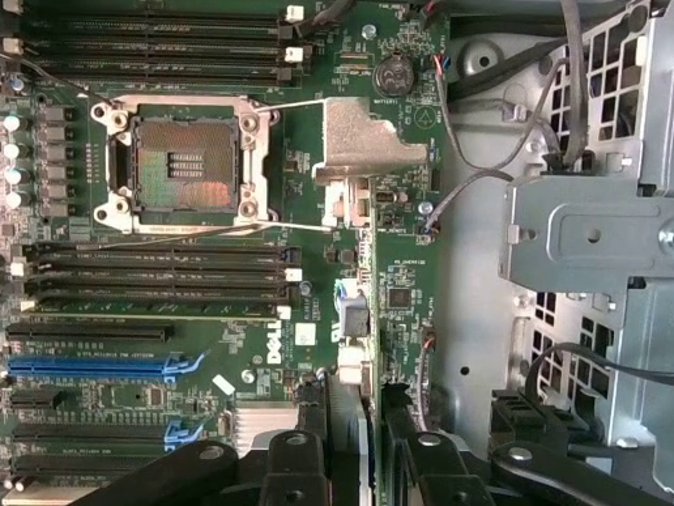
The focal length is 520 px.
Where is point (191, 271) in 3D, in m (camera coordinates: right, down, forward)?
(-0.082, 0.010, 0.287)

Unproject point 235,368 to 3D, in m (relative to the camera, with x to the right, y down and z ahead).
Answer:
(-0.059, 0.067, 0.299)

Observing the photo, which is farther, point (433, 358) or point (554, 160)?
point (433, 358)

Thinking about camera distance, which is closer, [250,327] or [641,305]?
[641,305]

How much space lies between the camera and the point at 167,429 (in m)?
0.294

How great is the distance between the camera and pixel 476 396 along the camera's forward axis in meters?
0.324

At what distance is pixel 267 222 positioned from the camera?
10.54 inches

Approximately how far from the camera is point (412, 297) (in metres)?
0.300

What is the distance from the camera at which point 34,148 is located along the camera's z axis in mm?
277

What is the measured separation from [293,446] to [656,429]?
0.197 m

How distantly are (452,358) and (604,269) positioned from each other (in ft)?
0.408

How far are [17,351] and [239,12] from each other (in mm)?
229

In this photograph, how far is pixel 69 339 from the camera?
0.290 meters

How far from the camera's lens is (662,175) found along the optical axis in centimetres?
21.9

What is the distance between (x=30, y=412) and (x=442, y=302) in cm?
25.5

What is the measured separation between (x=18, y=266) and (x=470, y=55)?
277mm

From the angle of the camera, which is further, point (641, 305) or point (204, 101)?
point (204, 101)

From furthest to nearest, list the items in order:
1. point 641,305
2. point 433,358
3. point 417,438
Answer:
1. point 433,358
2. point 641,305
3. point 417,438

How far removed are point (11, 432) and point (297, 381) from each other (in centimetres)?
17.3

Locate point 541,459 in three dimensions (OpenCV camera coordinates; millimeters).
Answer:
(39, 39, 98)

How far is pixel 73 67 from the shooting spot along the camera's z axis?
0.895 ft

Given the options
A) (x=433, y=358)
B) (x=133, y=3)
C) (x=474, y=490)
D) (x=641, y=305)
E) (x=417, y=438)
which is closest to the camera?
(x=474, y=490)

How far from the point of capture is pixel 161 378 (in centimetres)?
29.4
